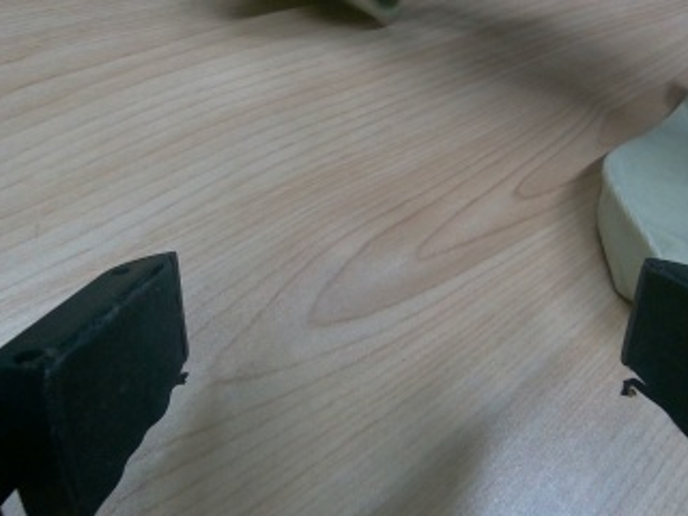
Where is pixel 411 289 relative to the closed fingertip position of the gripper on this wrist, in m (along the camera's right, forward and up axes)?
(0.006, 0.022, -0.001)

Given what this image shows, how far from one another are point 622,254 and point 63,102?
0.603 ft

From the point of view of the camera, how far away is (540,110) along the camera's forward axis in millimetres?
194

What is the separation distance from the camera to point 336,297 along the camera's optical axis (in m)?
0.13

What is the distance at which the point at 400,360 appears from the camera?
0.12 m

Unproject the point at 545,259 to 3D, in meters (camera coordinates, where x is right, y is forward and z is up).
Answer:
(0.065, 0.149, 0.000)

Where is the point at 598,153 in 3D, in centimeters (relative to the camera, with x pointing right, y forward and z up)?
(10.4, 18.5, 4.2)

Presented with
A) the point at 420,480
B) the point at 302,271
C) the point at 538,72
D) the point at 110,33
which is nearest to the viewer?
the point at 420,480

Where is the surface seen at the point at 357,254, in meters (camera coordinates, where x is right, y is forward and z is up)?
(0.004, 0.138, 0.001)

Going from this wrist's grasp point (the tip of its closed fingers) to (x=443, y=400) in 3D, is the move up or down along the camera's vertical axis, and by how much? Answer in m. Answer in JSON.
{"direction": "down", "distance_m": 0.029}

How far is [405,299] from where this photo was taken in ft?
0.43

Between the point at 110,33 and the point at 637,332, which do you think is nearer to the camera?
the point at 637,332

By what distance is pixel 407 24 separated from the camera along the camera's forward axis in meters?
0.21

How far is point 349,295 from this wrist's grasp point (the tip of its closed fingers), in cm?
2.1

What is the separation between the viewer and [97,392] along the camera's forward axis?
0.06 metres

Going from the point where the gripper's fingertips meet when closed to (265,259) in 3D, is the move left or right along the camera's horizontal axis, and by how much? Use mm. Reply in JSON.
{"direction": "left", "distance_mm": 36}

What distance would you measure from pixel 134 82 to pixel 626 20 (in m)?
0.26

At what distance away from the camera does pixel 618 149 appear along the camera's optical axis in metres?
0.18

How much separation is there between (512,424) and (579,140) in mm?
127

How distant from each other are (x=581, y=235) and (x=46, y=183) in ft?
0.55

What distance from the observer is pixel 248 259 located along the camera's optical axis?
5.17 inches

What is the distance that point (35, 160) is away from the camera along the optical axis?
0.453ft

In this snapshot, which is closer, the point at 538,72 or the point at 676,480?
the point at 676,480

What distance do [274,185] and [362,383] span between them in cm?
6.7

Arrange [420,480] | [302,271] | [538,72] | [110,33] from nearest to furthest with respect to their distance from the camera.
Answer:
[420,480], [302,271], [110,33], [538,72]

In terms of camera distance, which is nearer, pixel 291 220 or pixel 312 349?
pixel 312 349

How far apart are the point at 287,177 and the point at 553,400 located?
10.2cm
